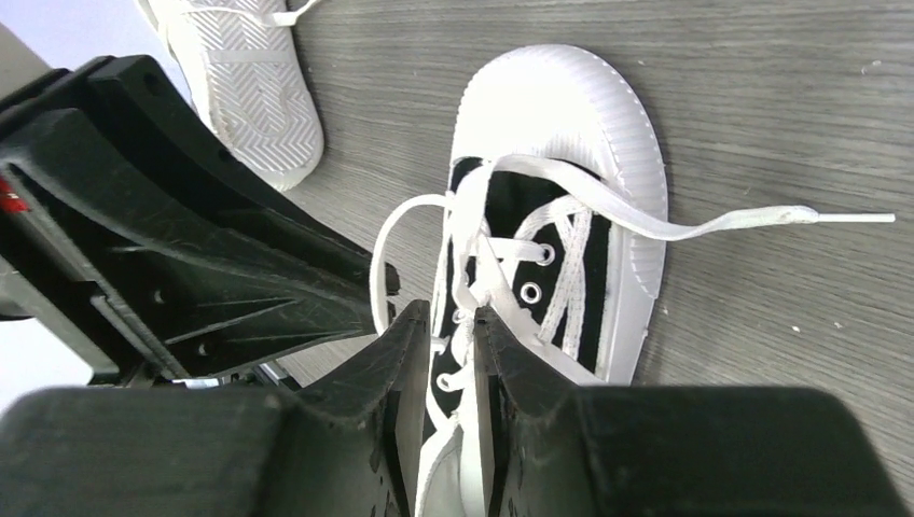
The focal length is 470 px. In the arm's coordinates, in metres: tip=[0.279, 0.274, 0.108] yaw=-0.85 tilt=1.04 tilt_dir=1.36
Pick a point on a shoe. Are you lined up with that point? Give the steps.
Shoe: at (559, 231)
Where the gripper would land if lowered straight down: (532, 295)
Offset right in the picture ≈ 0.008 m
Offset up in the picture ≈ 0.025 m
Picture right, in the arm's axes = (cos(yaw), sin(yaw)) = (cos(-0.85), sin(-0.85)) = (0.660, -0.751)
Picture up, in the arm's axes = (-sin(yaw), cos(yaw)) = (0.751, 0.660)
Move = offset right × picture right + offset up × picture up = 0.008 × (0.660, -0.751) + 0.025 × (0.751, 0.660) = (0.024, 0.010) m
Goal = tip + move = (0.279, 0.274) + (0.024, 0.010) = (0.303, 0.284) m
Distance to move = √(0.024² + 0.010²) = 0.026 m
Lined up (within 0.02 m)? 0.026 ≥ 0.02, so no
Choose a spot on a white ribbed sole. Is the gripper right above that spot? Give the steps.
White ribbed sole: at (550, 105)
Where the gripper would land if lowered straight down: (532, 295)
Offset right in the picture ≈ 0.002 m
Offset up in the picture ≈ 0.072 m
Picture right, in the arm's axes = (cos(yaw), sin(yaw)) = (cos(-0.85), sin(-0.85)) = (0.660, -0.751)
Picture up, in the arm's axes = (-sin(yaw), cos(yaw)) = (0.751, 0.660)
Move = offset right × picture right + offset up × picture up = 0.002 × (0.660, -0.751) + 0.072 × (0.751, 0.660) = (0.055, 0.046) m
Goal = tip + move = (0.279, 0.274) + (0.055, 0.046) = (0.334, 0.320) m
Distance to move = √(0.055² + 0.046²) = 0.072 m
Lined up (within 0.02 m)? 0.072 ≥ 0.02, so no
